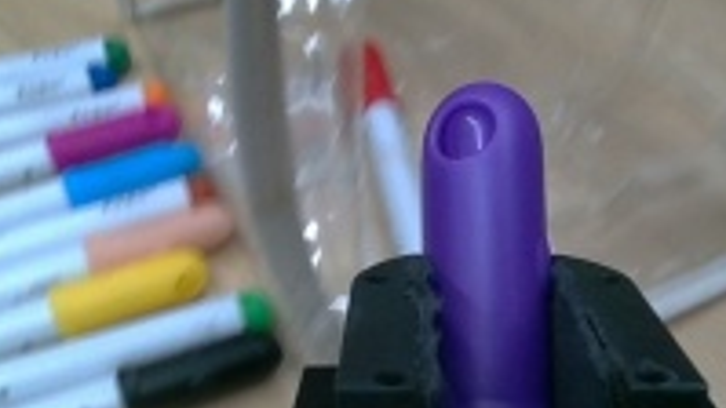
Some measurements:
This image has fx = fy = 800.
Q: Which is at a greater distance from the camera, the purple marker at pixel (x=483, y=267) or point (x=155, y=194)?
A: Point (x=155, y=194)
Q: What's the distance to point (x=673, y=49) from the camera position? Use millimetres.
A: Approx. 354 millimetres
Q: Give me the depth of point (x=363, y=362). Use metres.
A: Approx. 0.078 metres
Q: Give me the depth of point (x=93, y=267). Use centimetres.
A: Approx. 25.5 centimetres
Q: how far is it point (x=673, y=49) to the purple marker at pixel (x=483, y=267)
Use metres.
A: Approx. 0.294 metres
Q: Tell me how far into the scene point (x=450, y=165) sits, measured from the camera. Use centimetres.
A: Approx. 10.9 centimetres
